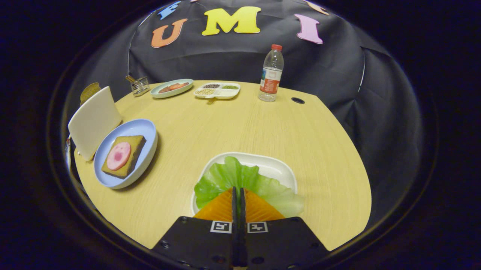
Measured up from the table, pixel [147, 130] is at 16mm.
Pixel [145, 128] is 18mm above the table.
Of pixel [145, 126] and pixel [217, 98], pixel [217, 98] is lower.
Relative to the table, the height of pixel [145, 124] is 25mm.
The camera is 181mm above the table.
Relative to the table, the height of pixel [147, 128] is 19mm.
